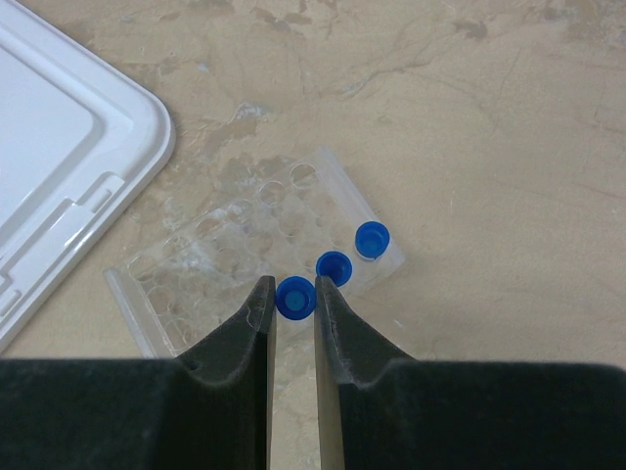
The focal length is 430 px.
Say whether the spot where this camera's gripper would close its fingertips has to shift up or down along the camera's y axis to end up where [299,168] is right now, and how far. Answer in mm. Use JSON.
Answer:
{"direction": "up", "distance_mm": 58}

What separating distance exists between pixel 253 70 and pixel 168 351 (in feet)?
0.61

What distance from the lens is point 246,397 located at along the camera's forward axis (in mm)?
60

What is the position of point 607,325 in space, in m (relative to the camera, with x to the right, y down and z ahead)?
(0.163, 0.050, 0.237)

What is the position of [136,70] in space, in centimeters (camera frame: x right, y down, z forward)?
(-11.9, -11.1, 28.2)

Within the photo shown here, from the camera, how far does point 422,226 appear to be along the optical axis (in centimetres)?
25.2

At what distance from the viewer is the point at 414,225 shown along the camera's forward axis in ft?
0.83

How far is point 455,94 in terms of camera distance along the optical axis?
27.8cm

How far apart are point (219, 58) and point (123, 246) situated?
139 millimetres

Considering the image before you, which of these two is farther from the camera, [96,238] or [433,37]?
[433,37]

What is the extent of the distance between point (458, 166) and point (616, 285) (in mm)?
111

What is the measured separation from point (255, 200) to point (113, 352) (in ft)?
0.39

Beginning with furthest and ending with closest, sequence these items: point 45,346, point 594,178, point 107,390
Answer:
point 594,178
point 45,346
point 107,390

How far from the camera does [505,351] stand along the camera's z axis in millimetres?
233

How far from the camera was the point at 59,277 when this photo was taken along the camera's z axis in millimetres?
236

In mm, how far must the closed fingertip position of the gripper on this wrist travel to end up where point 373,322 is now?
101

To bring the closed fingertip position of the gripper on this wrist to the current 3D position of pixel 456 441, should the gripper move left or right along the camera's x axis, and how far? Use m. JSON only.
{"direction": "right", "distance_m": 0.017}

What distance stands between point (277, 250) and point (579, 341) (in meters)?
0.17

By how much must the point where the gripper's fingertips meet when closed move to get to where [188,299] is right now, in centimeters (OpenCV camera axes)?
(-6.5, 1.9, 8.9)

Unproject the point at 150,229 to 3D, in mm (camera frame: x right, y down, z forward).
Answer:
(-97, -3, 250)

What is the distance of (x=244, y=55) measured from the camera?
0.28 metres

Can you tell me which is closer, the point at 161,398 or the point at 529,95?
the point at 161,398

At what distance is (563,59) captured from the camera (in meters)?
0.29

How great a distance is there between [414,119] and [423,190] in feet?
0.16

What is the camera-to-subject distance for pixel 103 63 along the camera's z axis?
270 millimetres

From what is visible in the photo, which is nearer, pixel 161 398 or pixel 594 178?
pixel 161 398

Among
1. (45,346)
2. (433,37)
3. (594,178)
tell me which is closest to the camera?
(45,346)
